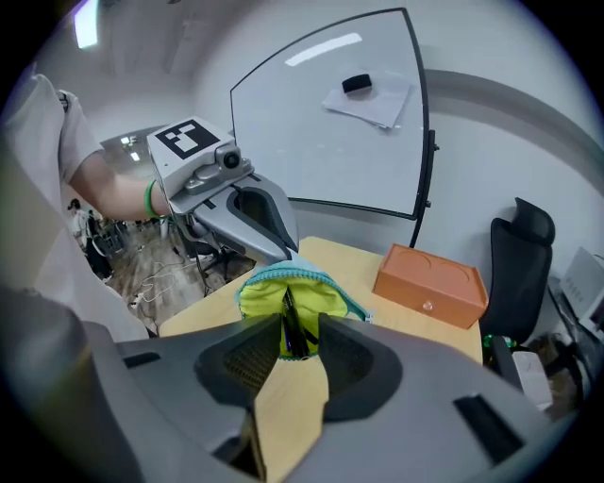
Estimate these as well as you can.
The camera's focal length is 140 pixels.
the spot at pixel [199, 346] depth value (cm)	4.6
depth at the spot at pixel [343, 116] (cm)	43.6
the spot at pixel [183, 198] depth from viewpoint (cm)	11.0
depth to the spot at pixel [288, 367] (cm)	18.4
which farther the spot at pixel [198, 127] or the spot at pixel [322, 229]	spot at pixel [322, 229]
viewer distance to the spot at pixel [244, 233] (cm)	11.8
